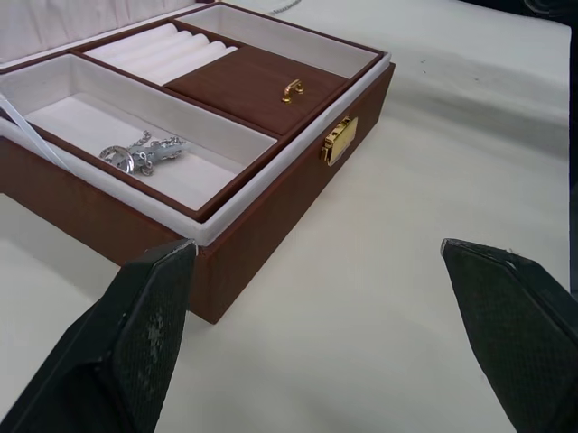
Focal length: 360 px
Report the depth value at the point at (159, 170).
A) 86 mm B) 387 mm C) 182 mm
C) 182 mm
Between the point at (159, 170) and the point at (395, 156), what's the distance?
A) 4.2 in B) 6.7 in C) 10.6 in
B) 6.7 in
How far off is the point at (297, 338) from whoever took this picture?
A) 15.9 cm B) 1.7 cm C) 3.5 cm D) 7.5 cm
A) 15.9 cm
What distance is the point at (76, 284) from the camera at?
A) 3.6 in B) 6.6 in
B) 6.6 in
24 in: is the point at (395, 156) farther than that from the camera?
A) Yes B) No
B) No
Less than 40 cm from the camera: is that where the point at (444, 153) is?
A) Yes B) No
A) Yes
